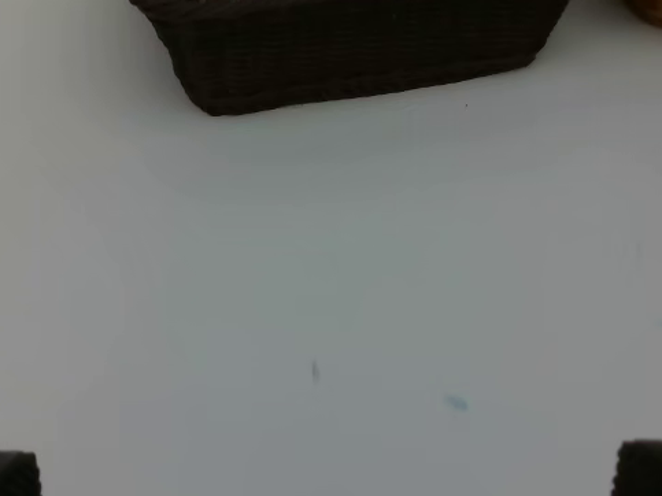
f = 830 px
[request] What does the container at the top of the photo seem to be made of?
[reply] Woven wicker or a similar material
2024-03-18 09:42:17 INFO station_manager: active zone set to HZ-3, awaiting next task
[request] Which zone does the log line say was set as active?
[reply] The active zone was set to HZ-3.
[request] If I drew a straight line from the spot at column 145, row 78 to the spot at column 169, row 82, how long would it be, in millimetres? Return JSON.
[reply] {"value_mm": 15}
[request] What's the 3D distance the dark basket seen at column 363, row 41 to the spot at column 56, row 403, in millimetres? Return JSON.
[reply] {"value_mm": 254}
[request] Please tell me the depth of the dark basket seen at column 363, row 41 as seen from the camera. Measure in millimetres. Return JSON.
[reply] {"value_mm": 472}
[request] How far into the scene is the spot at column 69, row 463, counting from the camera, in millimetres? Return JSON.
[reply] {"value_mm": 362}
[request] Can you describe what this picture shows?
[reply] A dark woven basket sits at the top of a mostly bare pale surface, with a bit of an orange-brown object in the top right corner and dark gripper tips at the bottom corners.
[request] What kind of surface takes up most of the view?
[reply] A plain, pale whitish surface with a few marks
